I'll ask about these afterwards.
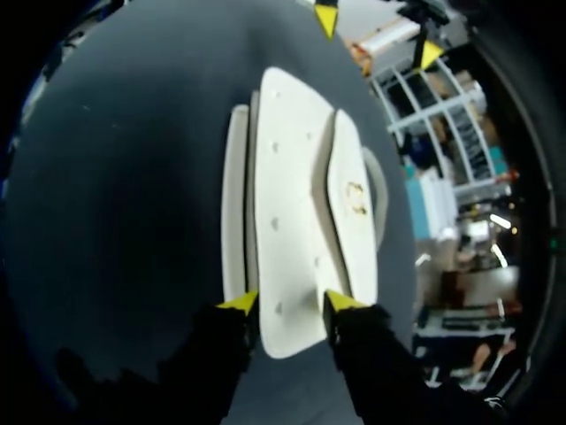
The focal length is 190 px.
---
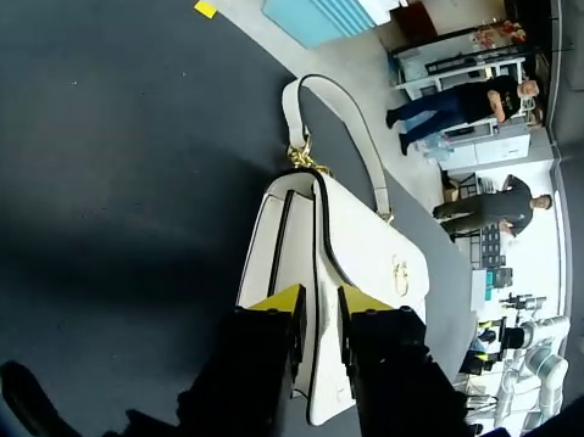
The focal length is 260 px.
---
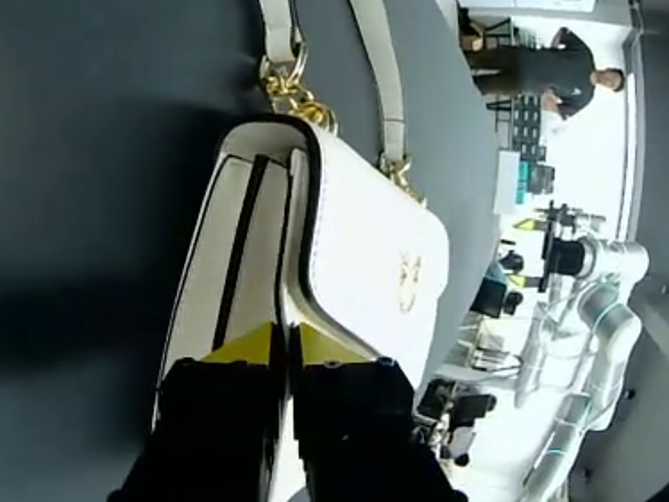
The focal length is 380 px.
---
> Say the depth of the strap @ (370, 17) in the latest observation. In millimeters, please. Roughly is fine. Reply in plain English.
From the look of it, the strap @ (370, 17) in the latest observation is 208 millimetres from the camera.
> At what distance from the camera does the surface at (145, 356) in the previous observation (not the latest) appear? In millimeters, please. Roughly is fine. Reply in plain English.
The distance between the lens and the surface at (145, 356) in the previous observation (not the latest) is 103 millimetres.
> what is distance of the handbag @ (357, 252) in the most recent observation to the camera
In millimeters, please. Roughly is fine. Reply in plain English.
The z-distance from the camera to the handbag @ (357, 252) in the most recent observation is 146 millimetres.
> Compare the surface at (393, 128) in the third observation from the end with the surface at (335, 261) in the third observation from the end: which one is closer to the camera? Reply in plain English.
Comparing the surface at (393, 128) in the third observation from the end with the surface at (335, 261) in the third observation from the end, the nearer to the camera is the surface at (335, 261) in the third observation from the end.
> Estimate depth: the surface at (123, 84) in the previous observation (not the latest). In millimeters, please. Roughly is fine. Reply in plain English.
From the lens, the surface at (123, 84) in the previous observation (not the latest) is about 101 millimetres away.
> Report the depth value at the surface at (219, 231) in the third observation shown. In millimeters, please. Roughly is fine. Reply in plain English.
Relative to the camera, the surface at (219, 231) in the third observation shown sits at a depth of 127 millimetres.
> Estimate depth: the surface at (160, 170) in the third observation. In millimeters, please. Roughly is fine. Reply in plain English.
Relative to the camera, the surface at (160, 170) in the third observation sits at a depth of 114 millimetres.
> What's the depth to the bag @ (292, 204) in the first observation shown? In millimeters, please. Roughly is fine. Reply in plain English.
From the lens, the bag @ (292, 204) in the first observation shown is about 113 millimetres away.
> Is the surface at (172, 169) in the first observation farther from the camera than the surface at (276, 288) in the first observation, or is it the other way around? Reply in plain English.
In terms of distance to the camera, between the surface at (172, 169) in the first observation and the surface at (276, 288) in the first observation the larger belongs to the surface at (172, 169) in the first observation.
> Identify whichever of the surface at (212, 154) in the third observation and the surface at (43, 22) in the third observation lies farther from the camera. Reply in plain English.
Of the surface at (212, 154) in the third observation and the surface at (43, 22) in the third observation, the one with the larger depth is the surface at (212, 154) in the third observation.
